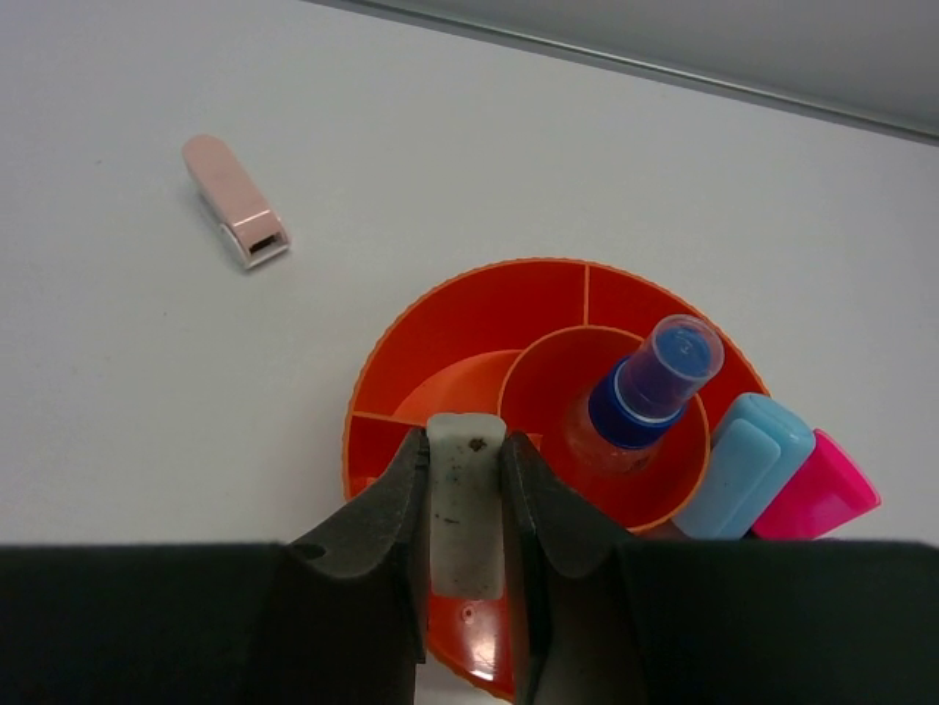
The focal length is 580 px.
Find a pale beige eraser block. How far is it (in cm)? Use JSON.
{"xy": [467, 507], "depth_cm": 14.3}
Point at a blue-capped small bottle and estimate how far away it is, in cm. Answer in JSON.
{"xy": [646, 388], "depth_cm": 13.5}
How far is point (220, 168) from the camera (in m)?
0.289
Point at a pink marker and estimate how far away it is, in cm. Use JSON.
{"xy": [822, 492], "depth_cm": 15.1}
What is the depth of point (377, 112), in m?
0.372
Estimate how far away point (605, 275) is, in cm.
21.6
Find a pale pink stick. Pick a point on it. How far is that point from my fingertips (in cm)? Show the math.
Where the fingertips would meet: pixel (468, 447), depth ≈ 14.9 cm
Pale pink stick: pixel (236, 200), depth ≈ 28.5 cm
Ahead = object depth - fingertip depth = 28.5 - 14.9 = 13.6 cm
Right of the fingertips ≈ -11.7 cm
Down from the fingertips ≈ -10.1 cm
Straight-line distance = √(ahead² + right² + down²) = √(13.6² + (-11.7)² + (-10.1)²) = 20.6 cm
